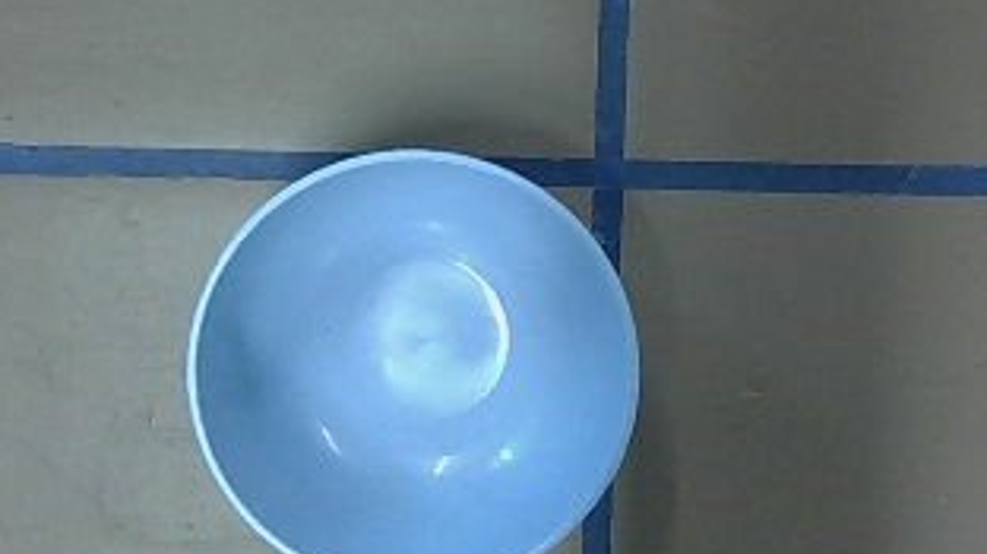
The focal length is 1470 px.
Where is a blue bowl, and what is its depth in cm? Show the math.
Pixel: (412, 371)
Edge pixels: (191, 371), (637, 371)
Span in the image = 637 − 191 = 446 px
Physical span ≈ 13.6 cm
Depth = focal length × physical span / span in the image = 1470 × 13.6 / 446 = 44.8 cm
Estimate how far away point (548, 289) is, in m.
0.476
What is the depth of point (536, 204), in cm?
44.8
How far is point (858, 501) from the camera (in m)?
0.503
